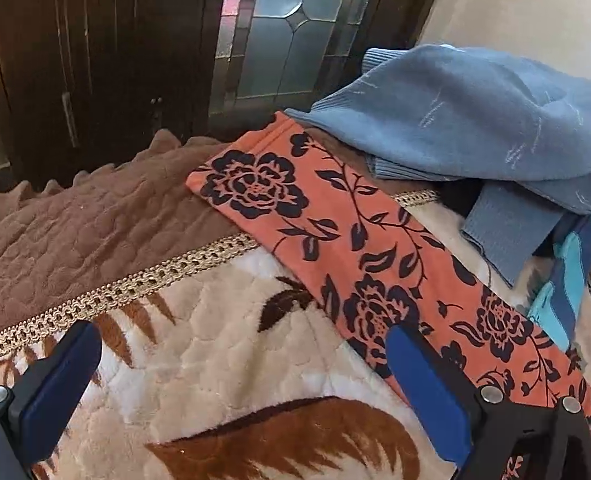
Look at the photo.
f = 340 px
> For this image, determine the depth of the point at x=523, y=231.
29.5 cm
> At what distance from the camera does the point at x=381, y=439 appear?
16.3 cm
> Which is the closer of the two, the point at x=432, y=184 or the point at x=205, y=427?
The point at x=205, y=427
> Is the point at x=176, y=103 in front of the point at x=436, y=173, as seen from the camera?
No
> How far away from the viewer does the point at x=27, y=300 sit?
15.0 cm
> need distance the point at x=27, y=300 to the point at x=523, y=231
42.4 cm
